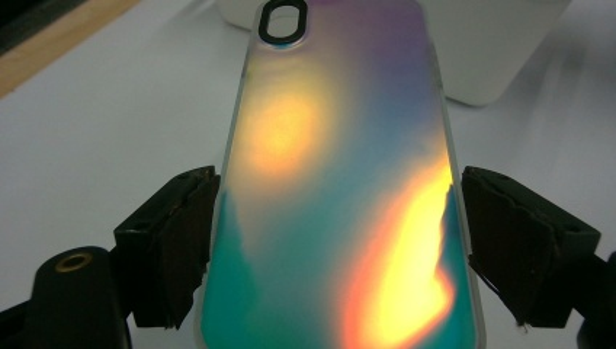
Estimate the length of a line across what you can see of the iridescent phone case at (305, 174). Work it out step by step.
Real size: about 6.4 cm
Edges: (223, 174), (456, 174)
Size in pixels = 456 - 223 = 233 px
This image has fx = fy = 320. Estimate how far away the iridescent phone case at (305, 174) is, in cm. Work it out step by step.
Distance from the camera = focal length * real size / size in pixels = 320 * 6.4 / 233 = 8.8 cm
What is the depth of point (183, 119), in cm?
25.5
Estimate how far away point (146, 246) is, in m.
0.064
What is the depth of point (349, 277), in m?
0.073
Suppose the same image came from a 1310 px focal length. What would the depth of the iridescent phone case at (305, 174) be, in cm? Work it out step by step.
Distance from the camera = focal length * real size / size in pixels = 1310 * 6.4 / 233 = 36.0 cm
